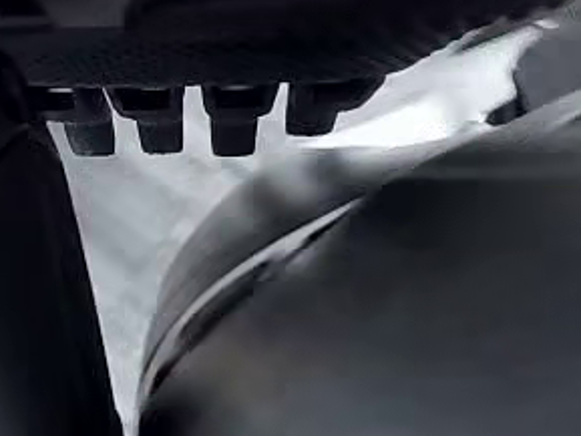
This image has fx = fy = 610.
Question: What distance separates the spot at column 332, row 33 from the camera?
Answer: 0.065 m

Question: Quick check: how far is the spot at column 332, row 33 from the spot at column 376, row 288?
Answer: 0.032 m

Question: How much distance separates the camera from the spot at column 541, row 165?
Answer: 0.086 m

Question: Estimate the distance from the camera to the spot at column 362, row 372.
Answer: 0.071 m

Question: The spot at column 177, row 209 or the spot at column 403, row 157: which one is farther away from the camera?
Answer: the spot at column 177, row 209

